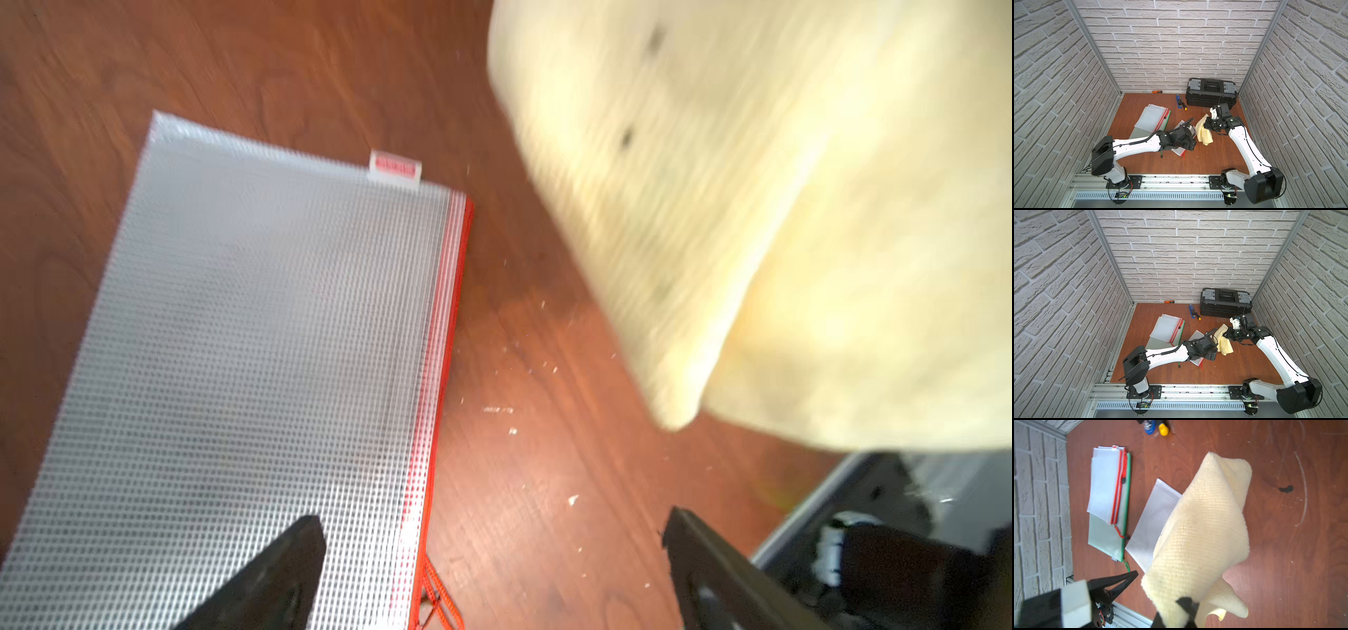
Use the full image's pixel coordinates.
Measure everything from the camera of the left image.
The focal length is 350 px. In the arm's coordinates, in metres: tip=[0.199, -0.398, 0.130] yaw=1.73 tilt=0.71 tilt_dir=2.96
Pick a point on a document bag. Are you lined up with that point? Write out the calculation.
Document bag: at (262, 355)
Going straight down, the gripper lands at: (447, 452)
Offset right in the picture ≈ -0.097 m
Offset up in the picture ≈ 0.049 m
Picture right, in the arm's axes = (cos(yaw), sin(yaw)) = (cos(1.73), sin(1.73)) = (-0.159, 0.987)
Picture up, in the arm's axes = (-sin(yaw), cos(yaw)) = (-0.987, -0.159)
Move = offset right × picture right + offset up × picture up = -0.097 × (-0.159, 0.987) + 0.049 × (-0.987, -0.159) = (-0.033, -0.104) m
Target = tip + move = (0.199, -0.398) + (-0.033, -0.104) = (0.166, -0.502) m
Distance to move = √((-0.033)² + (-0.104)²) = 0.109 m
Lined up (within 0.02 m)? 0.109 ≥ 0.02, so no
